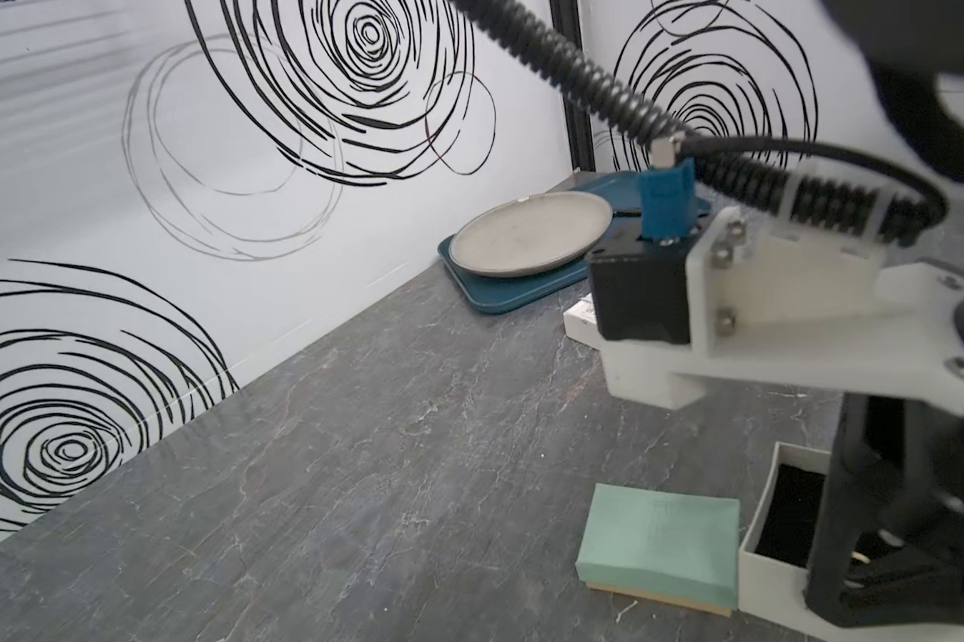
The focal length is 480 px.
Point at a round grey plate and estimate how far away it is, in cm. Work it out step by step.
Pixel: (533, 234)
Opposite edges: (450, 255), (612, 214)
Apparent size = sqrt((612 - 450)**2 + (255 - 214)**2) = 167 px
True size ~ 20.0 cm
Depth = focal length * true size / apparent size = 480 * 20.0 / 167 = 57.5 cm
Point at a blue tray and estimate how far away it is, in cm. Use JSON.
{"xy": [490, 293], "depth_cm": 52.8}
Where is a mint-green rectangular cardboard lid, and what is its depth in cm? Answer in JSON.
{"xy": [661, 540], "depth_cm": 25.2}
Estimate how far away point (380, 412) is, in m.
0.430
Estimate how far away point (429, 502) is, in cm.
34.2
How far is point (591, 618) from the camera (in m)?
0.260
